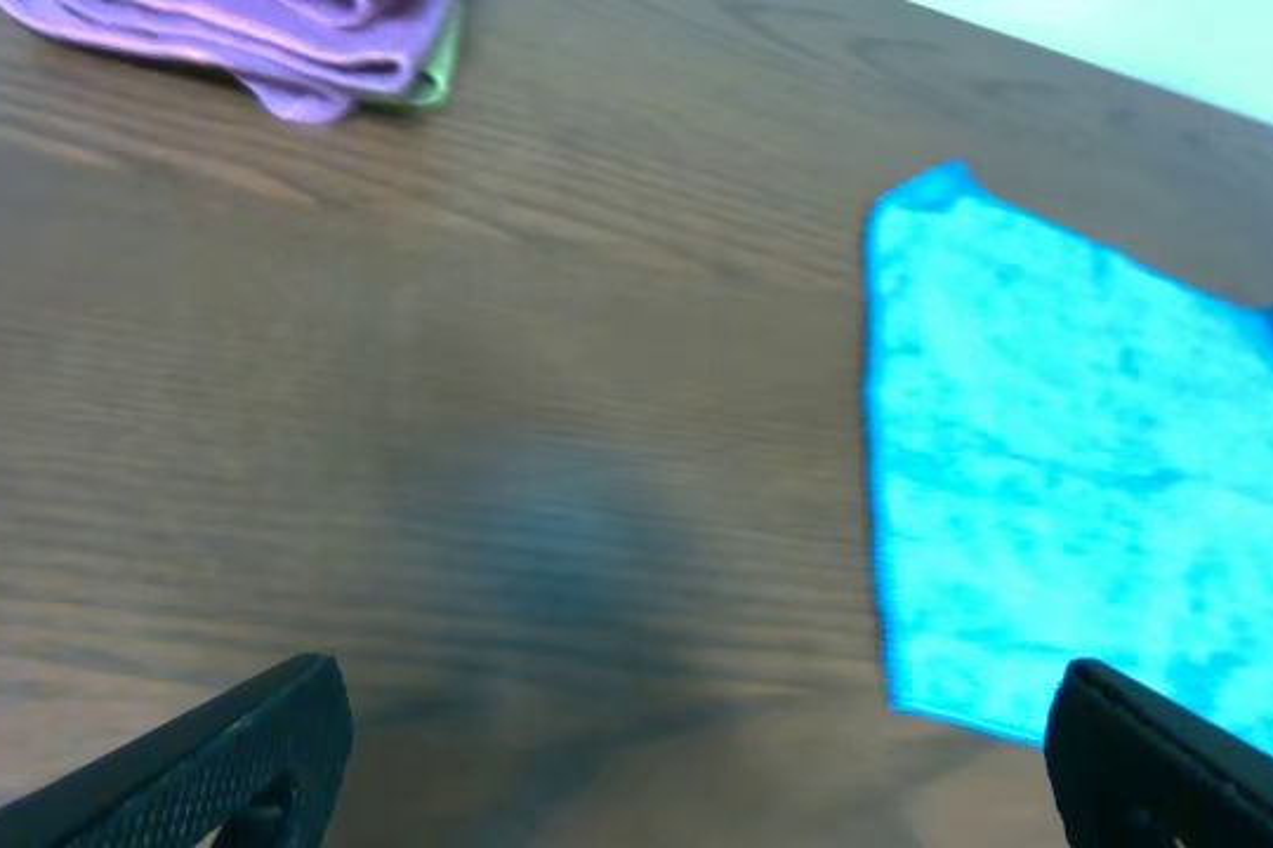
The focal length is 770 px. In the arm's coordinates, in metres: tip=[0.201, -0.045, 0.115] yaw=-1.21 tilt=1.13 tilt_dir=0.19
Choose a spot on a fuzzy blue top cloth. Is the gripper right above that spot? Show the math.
Fuzzy blue top cloth: pixel (1123, 514)
Where the gripper would land: (518, 844)
Gap right in the image: about 0.248 m
Gap up in the image: about 0.143 m
Image right, in the arm's axes = (cos(yaw), sin(yaw)) = (cos(-1.21), sin(-1.21)) = (0.353, -0.936)
Image up, in the arm's axes = (-sin(yaw), cos(yaw)) = (0.936, 0.353)
Move = gap right * image right + gap up * image up = 0.248 * (0.353, -0.936) + 0.143 * (0.936, 0.353) = (0.221, -0.182) m
New position = tip + move = (0.201, -0.045) + (0.221, -0.182) = (0.422, -0.227) m
Distance to move = sqrt(0.221^2 + (-0.182)^2) = 0.286 m
Lined up (within 0.02 m)? 0.286 >= 0.02, so no
